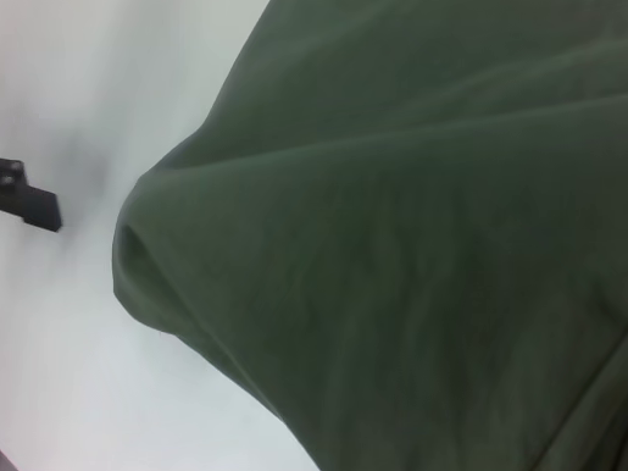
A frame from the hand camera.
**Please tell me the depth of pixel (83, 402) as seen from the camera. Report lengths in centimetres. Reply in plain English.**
In this image, the depth of pixel (83, 402) is roughly 38.6 centimetres.

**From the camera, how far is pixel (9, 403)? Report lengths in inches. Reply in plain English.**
Seen from the camera, pixel (9, 403) lies at a depth of 16.5 inches.

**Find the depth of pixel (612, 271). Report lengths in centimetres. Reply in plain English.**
Pixel (612, 271) appears at a camera distance of 24.1 centimetres.

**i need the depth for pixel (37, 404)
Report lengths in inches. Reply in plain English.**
Pixel (37, 404) appears at a camera distance of 16.0 inches.

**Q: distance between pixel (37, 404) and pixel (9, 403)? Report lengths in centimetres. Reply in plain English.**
The distance separating pixel (37, 404) and pixel (9, 403) is roughly 2.5 centimetres.

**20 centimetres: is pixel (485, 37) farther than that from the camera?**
Yes

